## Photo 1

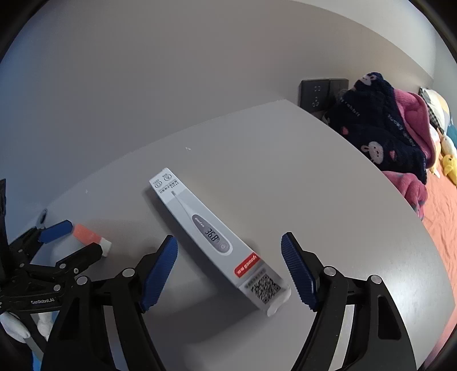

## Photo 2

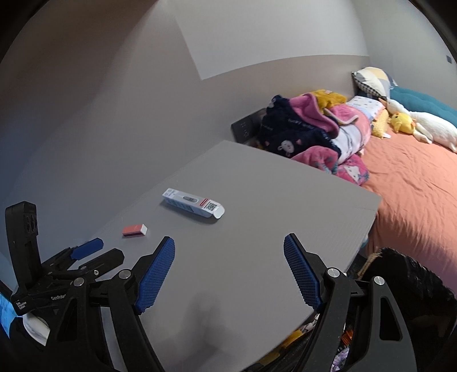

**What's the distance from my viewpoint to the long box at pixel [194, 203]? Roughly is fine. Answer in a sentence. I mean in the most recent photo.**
The camera is 33cm from the long box at pixel [194, 203].

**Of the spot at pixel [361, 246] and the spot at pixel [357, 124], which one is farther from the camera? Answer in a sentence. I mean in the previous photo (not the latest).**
The spot at pixel [357, 124], it's more distant.

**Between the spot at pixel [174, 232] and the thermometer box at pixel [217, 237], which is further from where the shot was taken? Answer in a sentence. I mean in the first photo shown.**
The spot at pixel [174, 232], it's more distant.

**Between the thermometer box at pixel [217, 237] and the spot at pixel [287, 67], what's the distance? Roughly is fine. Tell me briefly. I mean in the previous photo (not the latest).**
roughly 32cm

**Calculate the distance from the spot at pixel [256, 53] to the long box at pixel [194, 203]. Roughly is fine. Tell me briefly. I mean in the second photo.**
Roughly 58cm.

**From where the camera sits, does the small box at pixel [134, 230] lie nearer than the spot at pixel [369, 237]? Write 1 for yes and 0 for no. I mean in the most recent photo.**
1

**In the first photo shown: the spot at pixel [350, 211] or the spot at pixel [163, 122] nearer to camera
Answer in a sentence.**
The spot at pixel [350, 211] is in front.

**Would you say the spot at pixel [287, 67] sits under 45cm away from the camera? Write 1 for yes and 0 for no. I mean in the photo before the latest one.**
1

